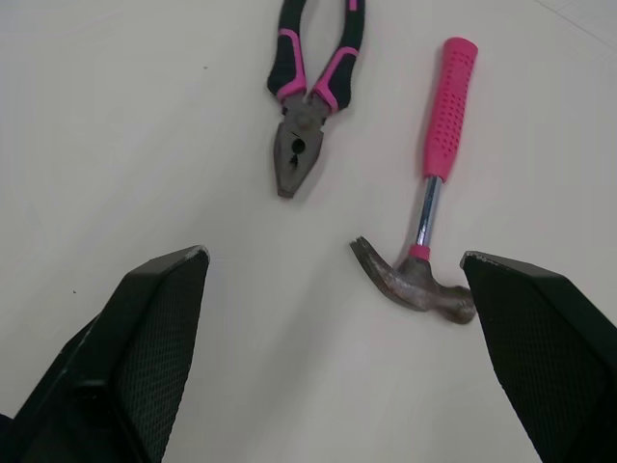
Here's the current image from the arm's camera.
Operator: For this image, is pixel (476, 263) less than 2 in away from the camera?
Robot: No.
Operator: For this image, is the pliers at (306, 118) less than 6 in away from the camera?
Robot: No.
Operator: For this image, is pixel (588, 36) less than 6 in away from the camera?
Robot: No.
Operator: For this image, is pixel (603, 332) less than 2 in away from the camera?
Robot: No.
Operator: For this image, is pixel (295, 259) less than 3.5 in away from the camera?
Robot: No.
Operator: For this image, is pixel (401, 99) less than 7 in away from the camera?
Robot: No.
Operator: How far off is pixel (442, 182) from whoever took this picture? Roughly is fine. Tell me briefly.
Robot: About 9 in.
Operator: How far from the camera would you say pixel (246, 89) is? Roughly is fine. Tell me briefly.
Robot: About 9 in.
